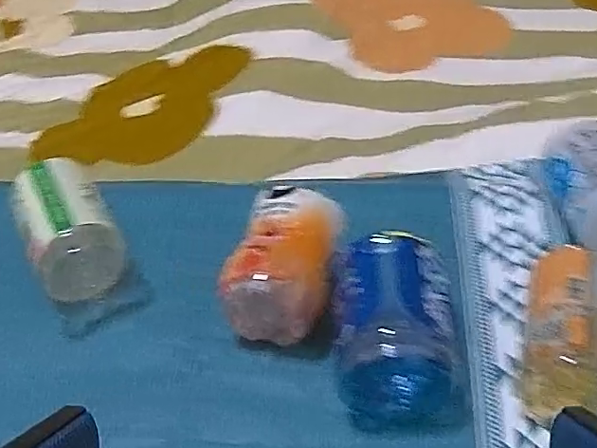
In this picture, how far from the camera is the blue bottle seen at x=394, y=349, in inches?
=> 13.6 in.
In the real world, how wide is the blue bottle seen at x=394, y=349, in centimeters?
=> 5.9 cm.
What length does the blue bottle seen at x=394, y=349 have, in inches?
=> 4.2 in.
